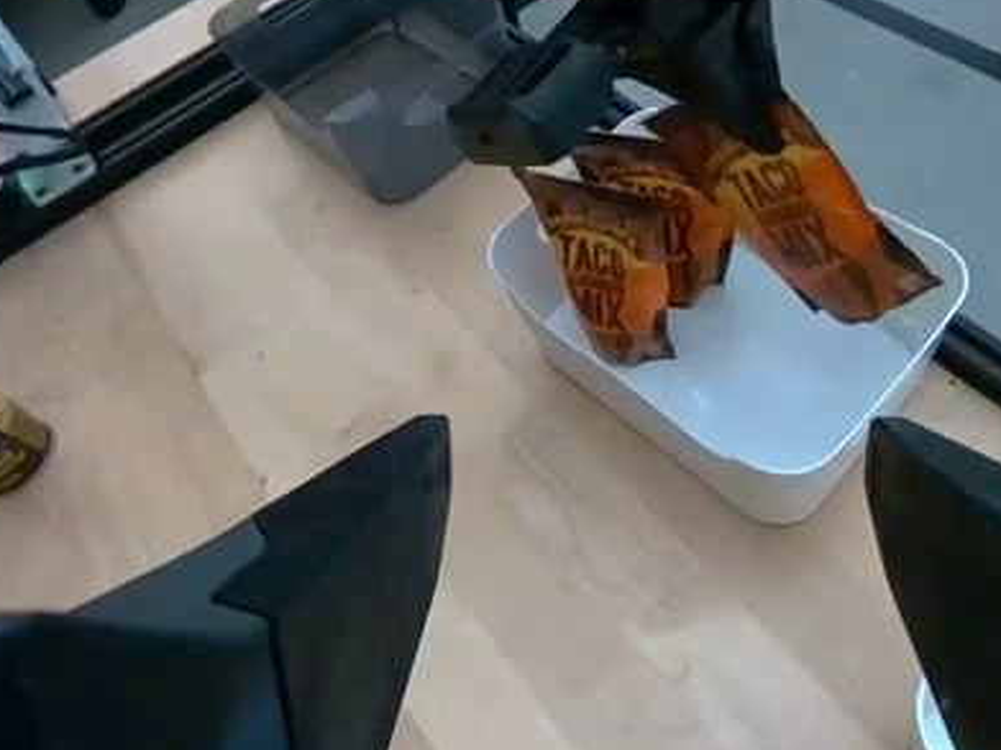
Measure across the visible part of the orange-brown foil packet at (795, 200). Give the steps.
Actual span ≈ 5.1 cm
Opposite edges: (747, 242), (840, 162)
Span in the image = √((840 − 747)² + (242 − 162)²) = 123 px
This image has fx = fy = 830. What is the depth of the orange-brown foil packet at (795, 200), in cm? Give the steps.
Depth = focal length × actual span ÷ span in the image = 830 × 5.1 ÷ 123 = 34.4 cm
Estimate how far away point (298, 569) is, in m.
0.065
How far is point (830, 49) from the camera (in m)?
1.820
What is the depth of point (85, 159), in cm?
60.6
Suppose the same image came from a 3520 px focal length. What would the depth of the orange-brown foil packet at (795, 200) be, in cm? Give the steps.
Depth = focal length × actual span ÷ span in the image = 3520 × 5.1 ÷ 123 = 146.0 cm
